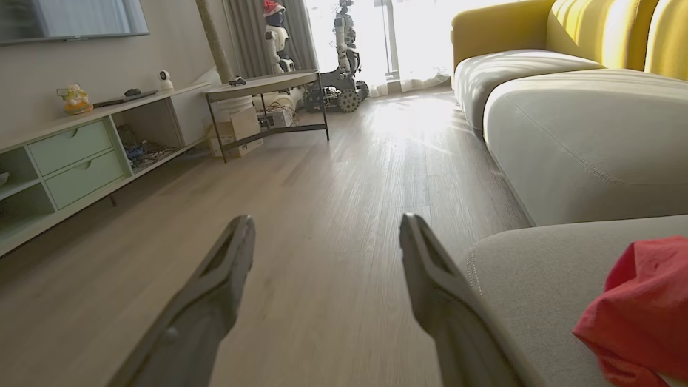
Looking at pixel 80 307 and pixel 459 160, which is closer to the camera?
pixel 80 307

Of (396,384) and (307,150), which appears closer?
(396,384)

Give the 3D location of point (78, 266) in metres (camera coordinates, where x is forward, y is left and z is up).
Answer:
(1.409, 1.050, -0.288)

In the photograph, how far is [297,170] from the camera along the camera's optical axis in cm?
201.6

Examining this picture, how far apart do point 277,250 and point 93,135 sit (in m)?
1.127

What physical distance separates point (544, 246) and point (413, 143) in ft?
5.564

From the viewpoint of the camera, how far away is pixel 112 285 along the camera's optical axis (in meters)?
1.236

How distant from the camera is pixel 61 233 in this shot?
1.751m

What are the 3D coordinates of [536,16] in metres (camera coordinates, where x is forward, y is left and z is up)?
(2.460, -1.301, 1.195)

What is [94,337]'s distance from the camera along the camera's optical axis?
101.0 cm

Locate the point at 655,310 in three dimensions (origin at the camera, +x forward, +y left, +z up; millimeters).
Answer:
(256, -206, -77)

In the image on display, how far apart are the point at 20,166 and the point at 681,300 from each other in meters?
1.919

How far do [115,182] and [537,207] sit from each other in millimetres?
1815

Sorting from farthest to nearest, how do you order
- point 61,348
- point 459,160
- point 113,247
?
point 459,160, point 113,247, point 61,348

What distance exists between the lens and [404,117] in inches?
107.17

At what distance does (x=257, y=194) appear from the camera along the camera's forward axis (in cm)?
179.1

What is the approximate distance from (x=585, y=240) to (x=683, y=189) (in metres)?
0.280

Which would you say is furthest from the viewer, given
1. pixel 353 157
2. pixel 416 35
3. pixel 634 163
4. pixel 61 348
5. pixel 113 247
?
pixel 416 35

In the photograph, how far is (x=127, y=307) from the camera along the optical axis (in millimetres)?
1117

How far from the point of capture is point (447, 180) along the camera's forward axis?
1579 millimetres

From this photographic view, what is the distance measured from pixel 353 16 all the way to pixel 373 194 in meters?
2.679

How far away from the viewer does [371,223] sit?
135.2cm

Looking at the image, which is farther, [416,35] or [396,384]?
[416,35]
